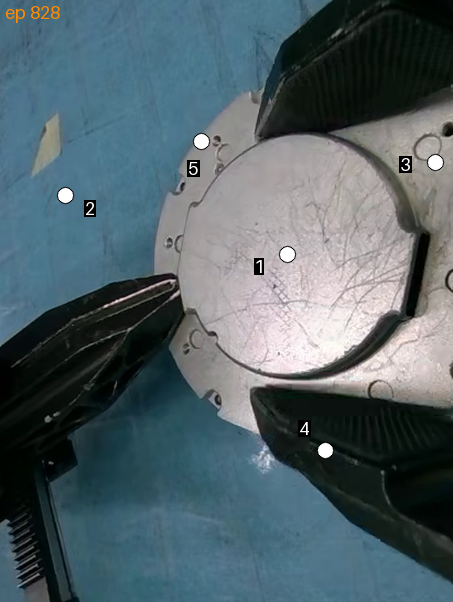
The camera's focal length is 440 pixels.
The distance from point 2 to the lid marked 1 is 16.2 centimeters.
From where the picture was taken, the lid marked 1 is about 9.4 centimeters away.
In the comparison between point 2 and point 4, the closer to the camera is point 4.
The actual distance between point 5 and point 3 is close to 6.4 centimeters.
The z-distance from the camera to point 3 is 8.3 centimeters.
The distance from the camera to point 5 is 12.2 centimeters.
